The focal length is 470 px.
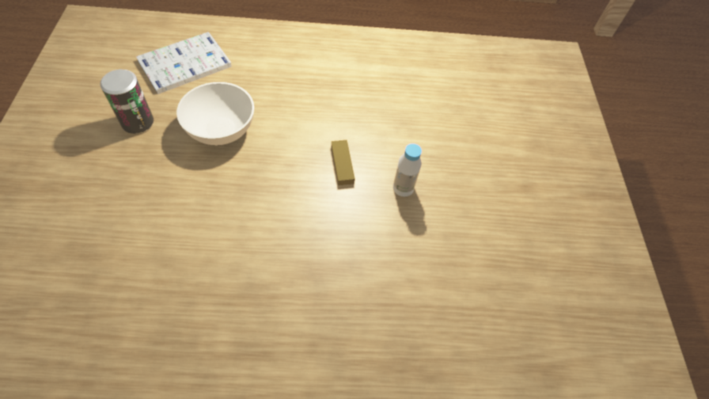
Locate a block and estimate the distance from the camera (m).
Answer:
(343, 162), 0.960 m

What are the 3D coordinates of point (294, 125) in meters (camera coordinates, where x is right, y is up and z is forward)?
(-0.130, 0.160, 1.027)

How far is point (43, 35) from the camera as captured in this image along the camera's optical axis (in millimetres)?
2027

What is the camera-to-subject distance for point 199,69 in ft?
3.54

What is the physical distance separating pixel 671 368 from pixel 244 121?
35.97 inches

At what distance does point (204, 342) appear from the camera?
0.77m

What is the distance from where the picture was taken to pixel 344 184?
3.116 ft

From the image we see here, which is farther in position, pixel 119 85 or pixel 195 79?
pixel 195 79

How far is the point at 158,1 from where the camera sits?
2.20 meters

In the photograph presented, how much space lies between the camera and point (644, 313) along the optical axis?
2.777 feet

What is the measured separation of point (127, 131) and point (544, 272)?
87.0 cm

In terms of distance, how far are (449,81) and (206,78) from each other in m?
0.57

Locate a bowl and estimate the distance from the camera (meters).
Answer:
(216,112), 1.023 meters

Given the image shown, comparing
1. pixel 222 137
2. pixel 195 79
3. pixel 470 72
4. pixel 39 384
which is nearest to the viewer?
pixel 39 384

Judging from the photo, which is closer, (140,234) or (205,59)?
(140,234)

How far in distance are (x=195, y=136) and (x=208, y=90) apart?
13.5 centimetres

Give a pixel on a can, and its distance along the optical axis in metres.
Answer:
(127, 100), 0.907 metres

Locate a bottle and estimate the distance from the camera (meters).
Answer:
(407, 170), 0.874 meters

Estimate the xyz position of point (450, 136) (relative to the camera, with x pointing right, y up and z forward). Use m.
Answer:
(0.211, 0.138, 1.039)

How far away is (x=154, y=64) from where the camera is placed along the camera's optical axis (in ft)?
3.54

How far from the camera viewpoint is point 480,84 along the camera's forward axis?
1.13 meters
